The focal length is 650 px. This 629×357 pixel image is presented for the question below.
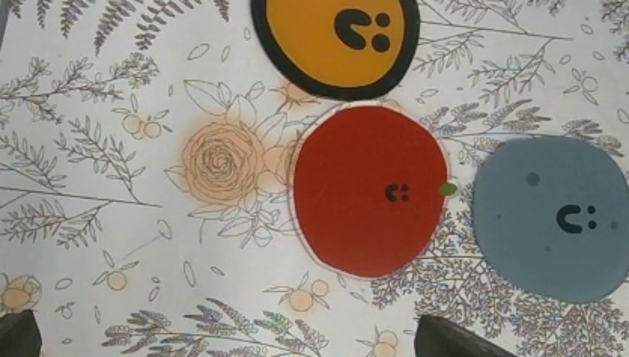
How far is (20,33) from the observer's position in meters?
0.314

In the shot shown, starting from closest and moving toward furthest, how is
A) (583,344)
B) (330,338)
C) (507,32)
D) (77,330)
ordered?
(77,330) → (330,338) → (583,344) → (507,32)

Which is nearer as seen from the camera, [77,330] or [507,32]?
[77,330]

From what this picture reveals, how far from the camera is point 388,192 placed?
13.01 inches

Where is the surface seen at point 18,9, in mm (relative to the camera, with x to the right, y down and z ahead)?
(-148, -84, 316)

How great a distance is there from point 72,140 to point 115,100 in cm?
2.9

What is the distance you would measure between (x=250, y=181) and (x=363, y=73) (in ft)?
0.262

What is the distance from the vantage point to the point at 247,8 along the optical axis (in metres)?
0.337

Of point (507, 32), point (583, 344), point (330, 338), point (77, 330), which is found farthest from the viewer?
point (507, 32)

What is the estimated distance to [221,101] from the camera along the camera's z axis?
0.325m

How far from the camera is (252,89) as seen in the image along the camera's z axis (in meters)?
0.329

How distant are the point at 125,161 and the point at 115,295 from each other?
6.6 cm

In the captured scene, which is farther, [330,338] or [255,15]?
[255,15]

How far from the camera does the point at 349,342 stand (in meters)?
0.313

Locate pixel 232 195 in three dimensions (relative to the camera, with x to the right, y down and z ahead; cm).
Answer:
(-4.1, 0.8, 31.7)

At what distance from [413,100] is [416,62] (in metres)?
0.020

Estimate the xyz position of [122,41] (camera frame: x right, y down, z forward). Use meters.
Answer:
(-0.096, -0.068, 0.322)

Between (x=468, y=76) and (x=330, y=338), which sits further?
(x=468, y=76)

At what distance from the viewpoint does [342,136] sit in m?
0.332

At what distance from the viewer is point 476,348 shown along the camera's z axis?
12.0cm

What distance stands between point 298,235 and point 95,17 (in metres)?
0.149

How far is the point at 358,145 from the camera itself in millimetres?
332

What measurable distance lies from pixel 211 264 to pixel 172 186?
43 millimetres
